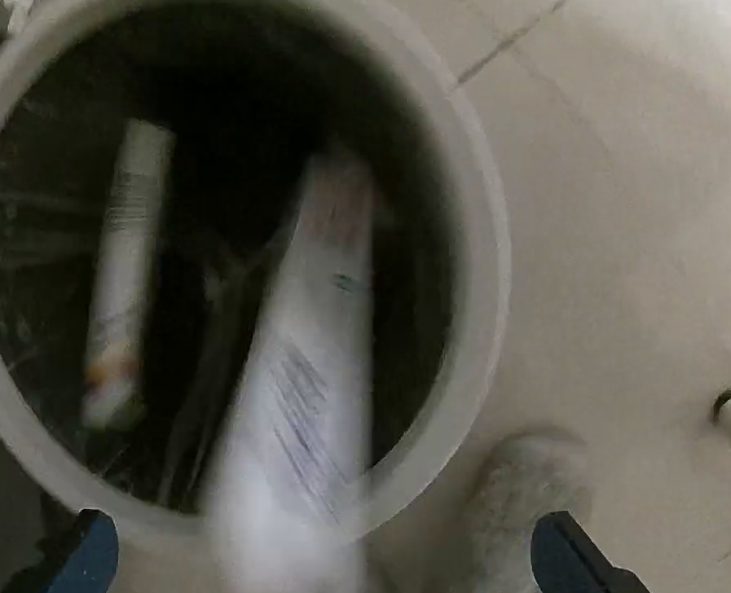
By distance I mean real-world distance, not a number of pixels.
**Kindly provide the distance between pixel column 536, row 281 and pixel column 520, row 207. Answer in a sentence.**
The distance of pixel column 536, row 281 from pixel column 520, row 207 is about 1.8 centimetres.

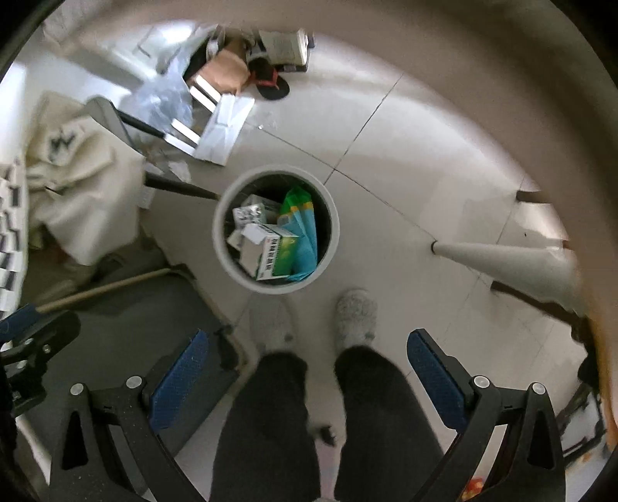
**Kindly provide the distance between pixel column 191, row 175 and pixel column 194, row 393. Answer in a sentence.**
The distance of pixel column 191, row 175 from pixel column 194, row 393 is about 68.9 centimetres.

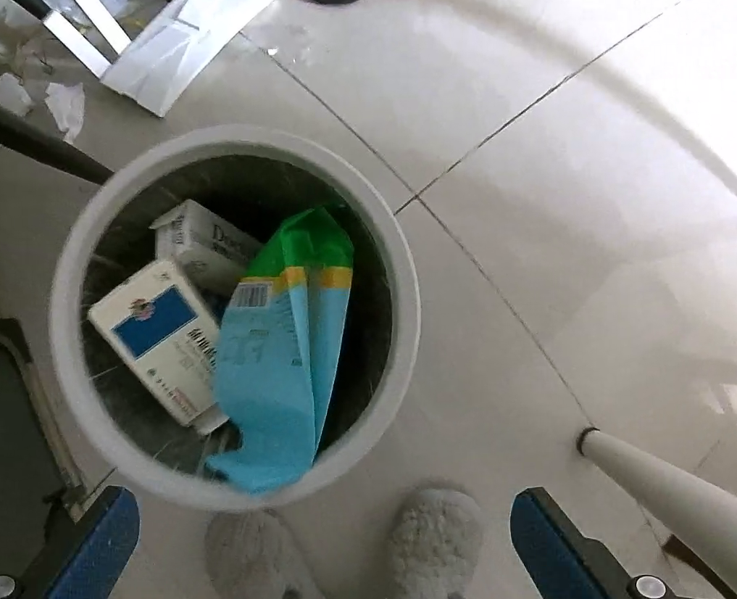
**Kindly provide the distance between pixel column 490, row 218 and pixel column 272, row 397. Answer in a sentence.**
The distance of pixel column 490, row 218 from pixel column 272, row 397 is about 37.4 centimetres.

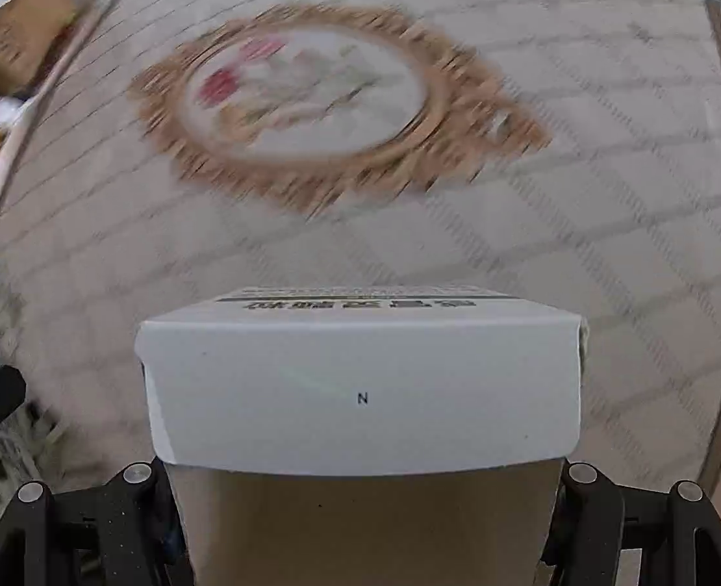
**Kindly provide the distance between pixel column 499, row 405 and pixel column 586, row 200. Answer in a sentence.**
The distance of pixel column 499, row 405 from pixel column 586, row 200 is about 23.0 centimetres.

